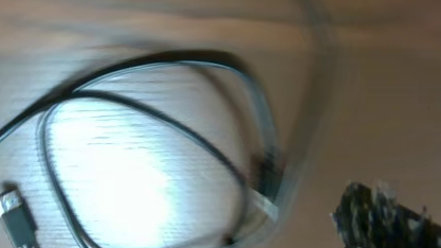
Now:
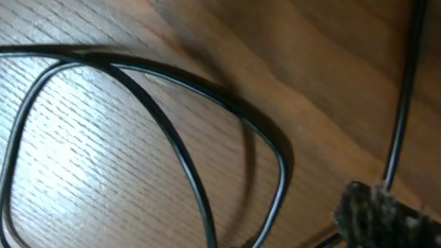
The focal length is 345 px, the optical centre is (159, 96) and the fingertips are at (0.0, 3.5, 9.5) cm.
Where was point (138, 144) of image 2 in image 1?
[136, 130]
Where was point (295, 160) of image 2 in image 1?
[247, 64]
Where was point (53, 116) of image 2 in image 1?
[68, 151]
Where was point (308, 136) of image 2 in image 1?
[242, 41]
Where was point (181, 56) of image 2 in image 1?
[122, 50]
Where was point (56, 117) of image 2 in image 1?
[71, 150]
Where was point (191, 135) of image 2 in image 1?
[163, 98]
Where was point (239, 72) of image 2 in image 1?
[164, 33]
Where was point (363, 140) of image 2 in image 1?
[283, 18]
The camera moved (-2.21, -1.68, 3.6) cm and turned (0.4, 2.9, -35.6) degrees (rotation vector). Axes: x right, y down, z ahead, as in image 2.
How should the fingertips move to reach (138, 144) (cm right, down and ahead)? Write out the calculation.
In image 1: (136, 130)
Lens distortion: small
Without the rotation = (136, 130) rotated by (-0.4, -2.9, 35.6) degrees = (103, 107)
Shift in y = 107 − 144 = -37 px
Pixels from centre = 107 − 96 = 11 px
Depth = (focal length × move down − pixels from centre × move ahead) ÷ shift = (345 × (-1.68) − 11 × 3.6) ÷ (-37) = (-579.6 − 39.6) ÷ (-37) = -619.2 ÷ (-37) = 16.7 cm
Right of the camera = (x − centre x) × depth ÷ focal length = (138 − 159) × 16.7 ÷ 345 = -1.0 cm
Down from the camera = (y − centre y) × depth ÷ focal length = (144 − 96) × 16.7 ÷ 345 = 2.3 cm
Offset = (right, down, depth) − fingertips = (-1.0, 2.3, 16.7) − (0.0, 3.5, 9.5) = (-1.0, -1.2, 7.2) cm
Would the fingertips close on that exact spot? no
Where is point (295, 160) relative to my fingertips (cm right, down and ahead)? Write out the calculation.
In image 1: (247, 64)
Lens distortion: small
Without the rotation = (247, 64) rotated by (-0.4, -2.9, 35.6) degrees = (231, 118)
Shift in x = 231 − 295 = -64 px
Pixels from centre = 231 − 159 = 72 px
Depth = (focal length × move right − pixels from centre × move ahead) ÷ shift = (345 × (-2.21) − 72 × 3.6) ÷ (-64) = (-762.45 − 259.2) ÷ (-64) = -1021.65 ÷ (-64) = 16.0 cm
Right of the camera = (x − centre x) × depth ÷ focal length = (295 − 159) × 16.0 ÷ 345 = 6.3 cm
Down from the camera = (y − centre y) × depth ÷ focal length = (160 − 96) × 16.0 ÷ 345 = 3.0 cm
Offset = (right, down, depth) − fingertips = (6.3, 3.0, 16.0) − (0.0, 3.5, 9.5) = (6.3, -0.5, 6.5) cm
Would the fingertips close on that exact spot? no
